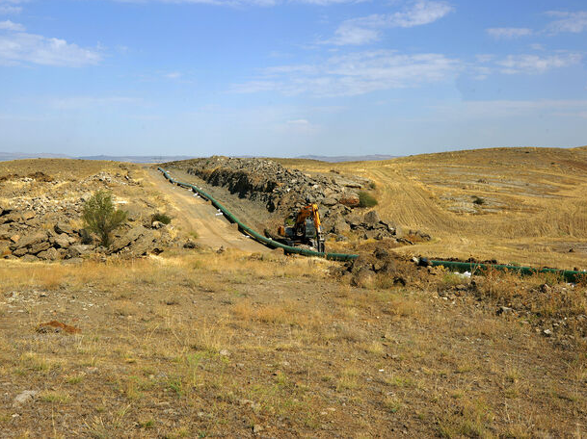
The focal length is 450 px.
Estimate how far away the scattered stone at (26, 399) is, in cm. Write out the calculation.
Edge pixels: (13, 403), (36, 391)
Actual size ≈ 37.7 cm
Size in the image = √((36 - 13)² + (403 - 391)²) = 26 px
Distance = focal length × actual size / size in the image = 450 × 37.7 / 26 = 652.5 cm
